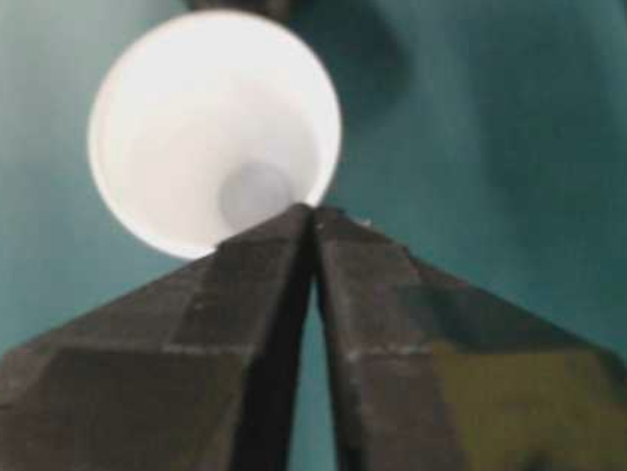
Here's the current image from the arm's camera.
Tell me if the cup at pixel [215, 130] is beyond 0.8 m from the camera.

no

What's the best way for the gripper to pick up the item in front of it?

Grip it gently by the rim or sides so it doesn't get squashed or tip over.

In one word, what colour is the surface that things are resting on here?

Teal

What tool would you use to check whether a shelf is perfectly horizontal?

A spirit level

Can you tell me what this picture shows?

A blurry close-up of two dark gripper fingers reaching toward a white, round, cup-like container on a teal surface.

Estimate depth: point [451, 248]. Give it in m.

0.344 m

